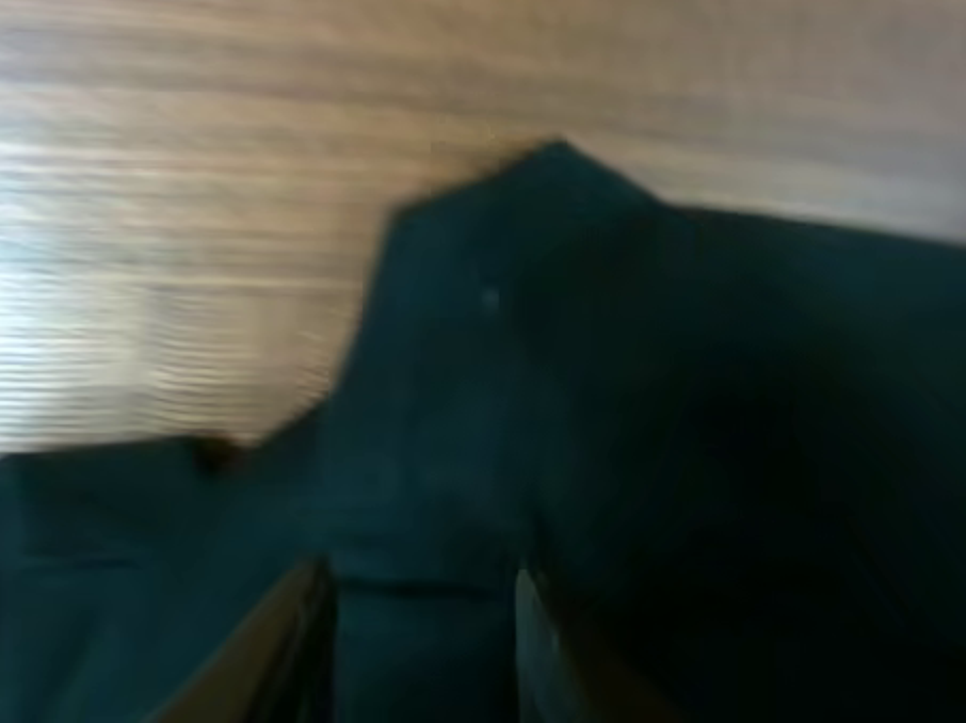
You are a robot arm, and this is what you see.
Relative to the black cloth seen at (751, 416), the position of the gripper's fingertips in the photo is lower.
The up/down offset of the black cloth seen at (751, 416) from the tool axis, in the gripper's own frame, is 28 millimetres down.
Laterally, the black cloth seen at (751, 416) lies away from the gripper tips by 86 millimetres right.
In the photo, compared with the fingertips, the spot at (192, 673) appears lower.
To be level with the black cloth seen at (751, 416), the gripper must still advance 87 millimetres.
